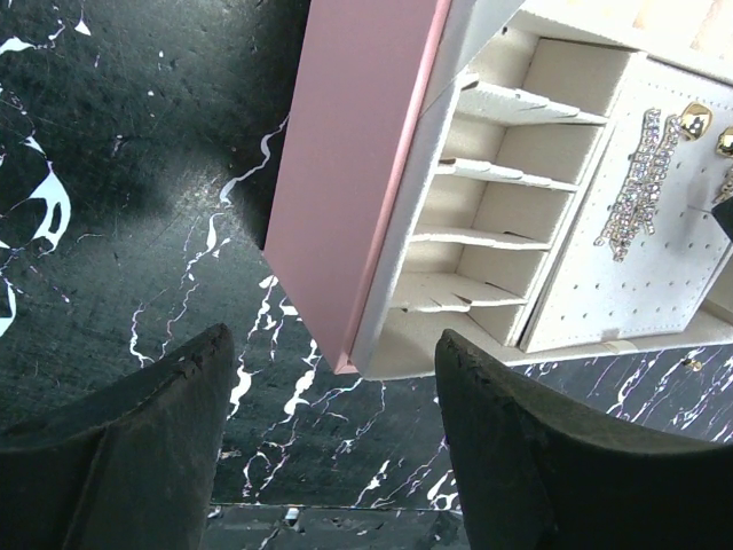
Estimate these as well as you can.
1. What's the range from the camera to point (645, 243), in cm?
18.2 cm
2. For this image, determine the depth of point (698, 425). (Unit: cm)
54.7 cm
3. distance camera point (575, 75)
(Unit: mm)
149 mm
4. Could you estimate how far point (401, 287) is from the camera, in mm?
158 mm
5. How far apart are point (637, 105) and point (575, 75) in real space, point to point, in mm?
20 mm
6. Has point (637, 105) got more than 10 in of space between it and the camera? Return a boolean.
false
